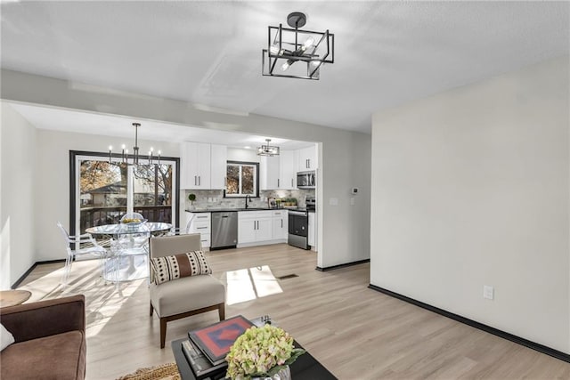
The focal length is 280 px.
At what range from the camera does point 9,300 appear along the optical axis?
228 centimetres

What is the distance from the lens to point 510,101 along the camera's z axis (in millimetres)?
2680

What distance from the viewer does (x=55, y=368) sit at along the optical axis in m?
1.48

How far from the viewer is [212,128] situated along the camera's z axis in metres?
3.76

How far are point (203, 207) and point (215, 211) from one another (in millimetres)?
578

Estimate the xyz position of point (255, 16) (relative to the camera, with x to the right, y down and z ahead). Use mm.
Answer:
(-192, -1118, 1831)

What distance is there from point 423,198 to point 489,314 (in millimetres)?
1336

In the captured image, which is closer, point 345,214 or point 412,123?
point 412,123

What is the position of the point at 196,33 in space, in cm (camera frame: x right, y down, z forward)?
(-63, -112, 203)

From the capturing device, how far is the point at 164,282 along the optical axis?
2.85 m

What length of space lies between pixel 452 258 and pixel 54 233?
259 inches

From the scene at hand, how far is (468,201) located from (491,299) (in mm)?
976

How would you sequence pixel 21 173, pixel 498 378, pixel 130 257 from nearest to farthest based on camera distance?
pixel 498 378
pixel 21 173
pixel 130 257

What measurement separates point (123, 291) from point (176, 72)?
301 cm

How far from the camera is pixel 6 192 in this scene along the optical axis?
3629mm

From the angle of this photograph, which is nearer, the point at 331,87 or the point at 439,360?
the point at 439,360

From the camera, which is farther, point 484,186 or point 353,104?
point 353,104

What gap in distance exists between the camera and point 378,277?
399 cm

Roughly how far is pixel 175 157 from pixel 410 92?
518 cm

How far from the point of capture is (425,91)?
3201 mm

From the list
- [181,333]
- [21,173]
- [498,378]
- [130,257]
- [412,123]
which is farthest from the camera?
[130,257]

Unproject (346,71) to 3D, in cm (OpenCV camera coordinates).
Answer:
(58, -111, 266)

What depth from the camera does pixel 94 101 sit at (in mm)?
2951
